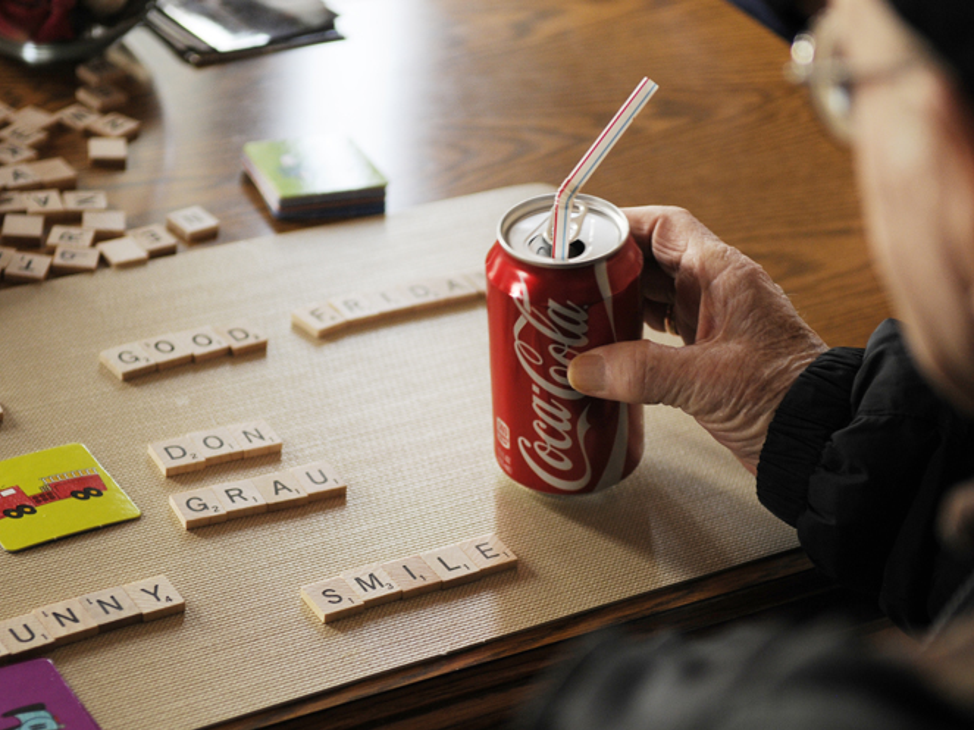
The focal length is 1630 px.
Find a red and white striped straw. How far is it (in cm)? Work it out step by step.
Pixel: (594, 163)
Endpoints: (553, 256), (645, 78)
Span in the image = √((645 − 553)² + (256 − 78)²) = 200 px
True span ≈ 8.3 cm
Distance from the camera = focal length × true span / span in the image = 1630 × 8.3 / 200 = 67.6 cm
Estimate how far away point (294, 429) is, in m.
0.764
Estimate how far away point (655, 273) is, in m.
0.789
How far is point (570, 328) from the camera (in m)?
0.665
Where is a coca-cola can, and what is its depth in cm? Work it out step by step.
Pixel: (553, 340)
Endpoints: (553, 196), (561, 492)
Span in the image = √((561 − 553)² + (492 − 196)²) = 296 px
True span ≈ 12.4 cm
Distance from the camera = focal length × true span / span in the image = 1630 × 12.4 / 296 = 68.3 cm
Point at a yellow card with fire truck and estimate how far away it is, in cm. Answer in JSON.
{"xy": [44, 497], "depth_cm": 71.1}
